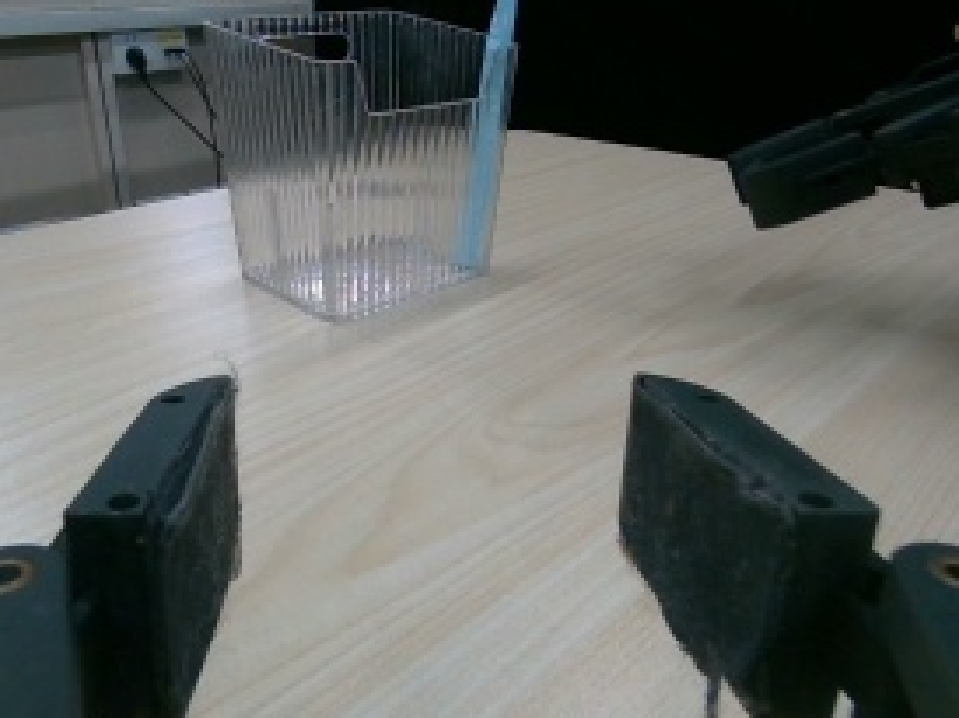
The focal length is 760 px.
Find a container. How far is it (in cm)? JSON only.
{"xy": [362, 190], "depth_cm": 30.0}
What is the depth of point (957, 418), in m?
0.254
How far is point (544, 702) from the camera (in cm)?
15.7
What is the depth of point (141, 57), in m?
1.511
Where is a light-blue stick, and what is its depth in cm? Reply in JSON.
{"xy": [491, 106], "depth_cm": 32.1}
